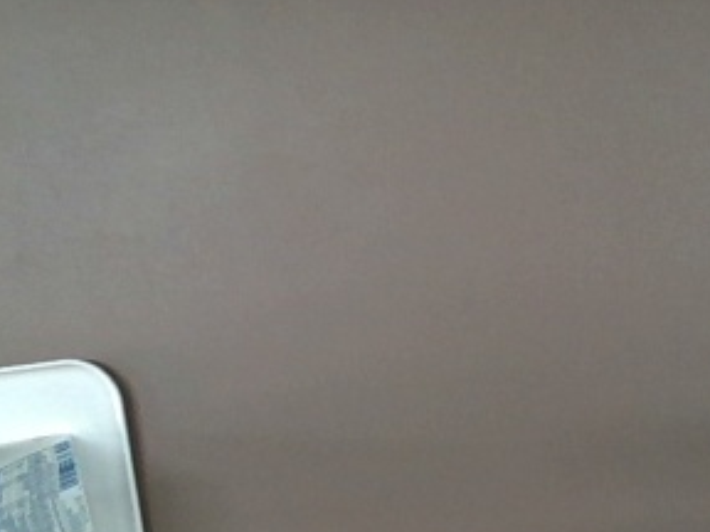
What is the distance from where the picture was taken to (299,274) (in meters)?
0.632

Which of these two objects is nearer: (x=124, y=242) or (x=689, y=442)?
(x=689, y=442)

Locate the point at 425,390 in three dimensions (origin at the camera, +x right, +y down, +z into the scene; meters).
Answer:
(0.046, 0.082, 0.623)

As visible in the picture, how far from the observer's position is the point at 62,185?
2.134 ft

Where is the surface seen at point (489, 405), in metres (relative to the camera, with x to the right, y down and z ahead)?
(0.088, 0.092, 0.618)

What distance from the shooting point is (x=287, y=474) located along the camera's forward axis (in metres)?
0.635

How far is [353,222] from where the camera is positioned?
627mm

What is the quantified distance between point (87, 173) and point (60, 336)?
11.1 cm

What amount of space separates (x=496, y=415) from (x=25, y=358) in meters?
0.321

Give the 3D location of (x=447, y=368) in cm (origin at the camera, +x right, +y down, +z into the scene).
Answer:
(6.1, 6.8, 62.1)

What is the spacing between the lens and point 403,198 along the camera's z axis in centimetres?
62.3

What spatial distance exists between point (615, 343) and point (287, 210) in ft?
0.752

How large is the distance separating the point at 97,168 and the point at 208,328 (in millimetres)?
128

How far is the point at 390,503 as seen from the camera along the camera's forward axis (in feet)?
2.057

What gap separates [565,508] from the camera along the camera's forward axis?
61.3 cm

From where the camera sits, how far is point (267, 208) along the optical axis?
2.080ft

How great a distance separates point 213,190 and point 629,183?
0.268 metres

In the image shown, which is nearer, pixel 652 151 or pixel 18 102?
pixel 652 151

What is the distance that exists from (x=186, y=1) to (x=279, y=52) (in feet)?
0.228

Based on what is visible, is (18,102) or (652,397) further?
(18,102)

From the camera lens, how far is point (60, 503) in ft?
2.036
